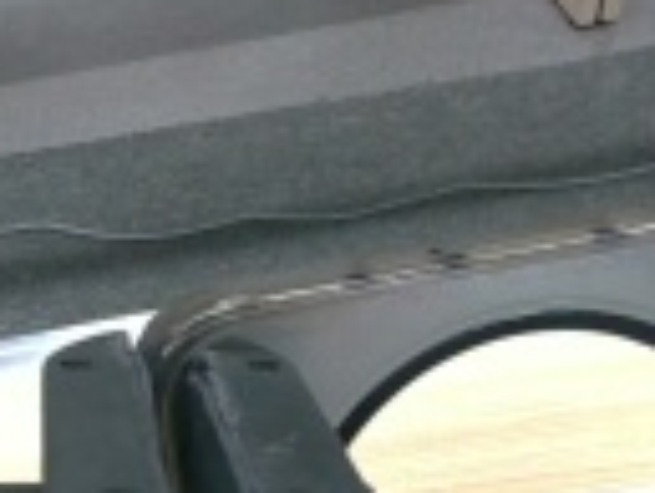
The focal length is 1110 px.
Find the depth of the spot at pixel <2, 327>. 128.6 cm
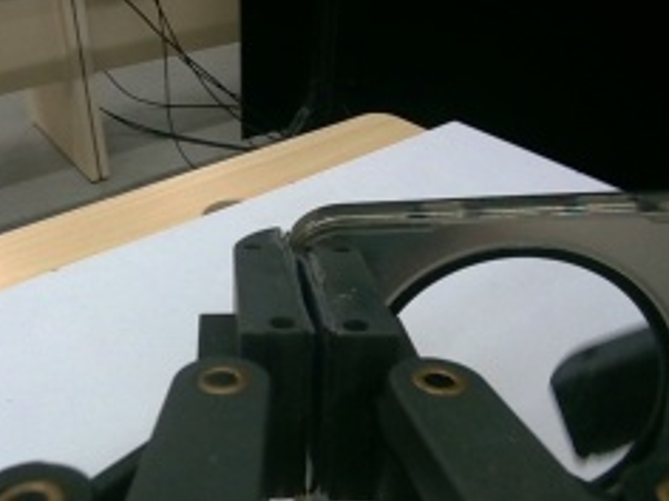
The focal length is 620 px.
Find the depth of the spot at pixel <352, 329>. 8.1 cm
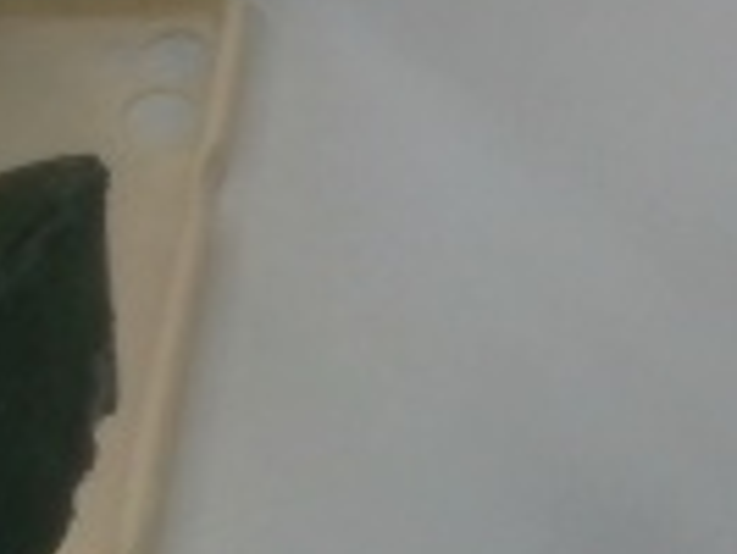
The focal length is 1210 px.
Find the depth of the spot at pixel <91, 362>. 9.2 cm
